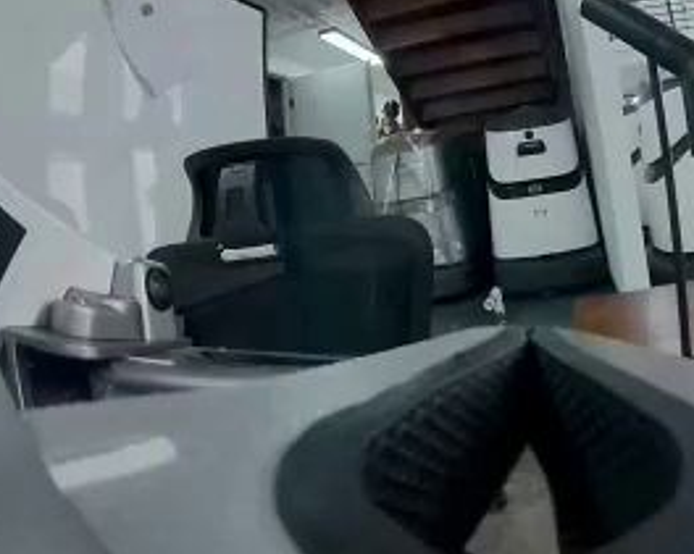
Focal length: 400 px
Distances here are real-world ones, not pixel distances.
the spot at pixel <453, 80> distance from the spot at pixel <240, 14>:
2.11m.
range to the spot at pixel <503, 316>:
2.03m.
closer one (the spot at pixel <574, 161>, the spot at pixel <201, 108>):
The spot at pixel <201, 108>.
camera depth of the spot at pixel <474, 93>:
2.85m.
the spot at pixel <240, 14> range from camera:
1.19m.
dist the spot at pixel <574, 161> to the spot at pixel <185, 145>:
1.80m.
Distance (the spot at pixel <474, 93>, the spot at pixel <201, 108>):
2.42m.
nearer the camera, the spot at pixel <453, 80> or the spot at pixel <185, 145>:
The spot at pixel <185, 145>.
